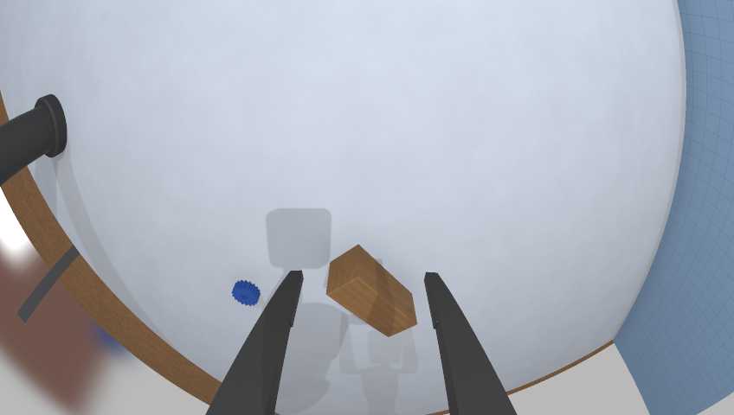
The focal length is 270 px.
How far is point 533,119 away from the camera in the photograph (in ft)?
0.70

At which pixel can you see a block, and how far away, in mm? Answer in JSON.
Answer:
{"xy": [370, 292], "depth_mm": 249}

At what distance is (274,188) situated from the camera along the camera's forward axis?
0.25 meters

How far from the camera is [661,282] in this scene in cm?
31.1

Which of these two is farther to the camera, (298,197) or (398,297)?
(398,297)

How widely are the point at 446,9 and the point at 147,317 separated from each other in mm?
657

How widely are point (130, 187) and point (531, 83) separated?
17.46 inches

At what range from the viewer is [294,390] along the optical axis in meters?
0.51

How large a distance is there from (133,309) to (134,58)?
0.47 meters

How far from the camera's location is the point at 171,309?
14.03 inches

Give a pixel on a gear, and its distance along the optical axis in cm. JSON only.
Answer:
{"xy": [246, 292], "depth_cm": 30.4}

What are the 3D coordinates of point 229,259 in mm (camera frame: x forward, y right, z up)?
(294, -165, -63)

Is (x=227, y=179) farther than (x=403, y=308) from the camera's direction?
No

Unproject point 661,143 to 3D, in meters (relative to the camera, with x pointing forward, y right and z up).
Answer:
(0.213, 0.420, 0.091)

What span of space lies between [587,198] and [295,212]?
13.48 inches

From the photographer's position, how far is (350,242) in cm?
28.1

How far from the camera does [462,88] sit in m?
0.20

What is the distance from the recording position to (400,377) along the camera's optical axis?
0.46 metres
